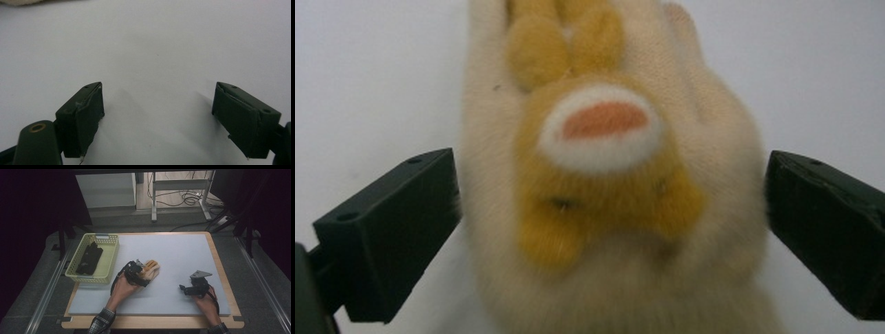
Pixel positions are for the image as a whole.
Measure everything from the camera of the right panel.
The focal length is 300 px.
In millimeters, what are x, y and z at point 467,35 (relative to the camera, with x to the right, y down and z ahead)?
(-56, -60, 137)

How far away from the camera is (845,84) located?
134 mm

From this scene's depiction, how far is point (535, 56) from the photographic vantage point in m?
0.107

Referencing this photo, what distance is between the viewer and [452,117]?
0.412ft

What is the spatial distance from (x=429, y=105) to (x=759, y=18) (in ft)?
0.513

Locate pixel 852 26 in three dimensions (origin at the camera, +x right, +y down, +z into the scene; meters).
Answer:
(0.125, -0.067, 0.143)

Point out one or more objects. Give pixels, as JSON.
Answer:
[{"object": "glove", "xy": [608, 173]}]

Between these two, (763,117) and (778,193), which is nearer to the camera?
(778,193)

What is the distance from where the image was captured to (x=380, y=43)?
0.442 ft

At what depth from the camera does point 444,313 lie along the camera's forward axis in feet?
0.343

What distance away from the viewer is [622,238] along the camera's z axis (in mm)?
87

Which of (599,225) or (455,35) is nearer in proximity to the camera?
(599,225)

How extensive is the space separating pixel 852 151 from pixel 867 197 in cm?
9.1

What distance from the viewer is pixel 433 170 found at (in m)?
0.072

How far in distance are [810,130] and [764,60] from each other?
0.121ft

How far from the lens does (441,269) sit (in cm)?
10.4

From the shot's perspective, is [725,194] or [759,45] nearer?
[725,194]

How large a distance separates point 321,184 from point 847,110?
21.9cm
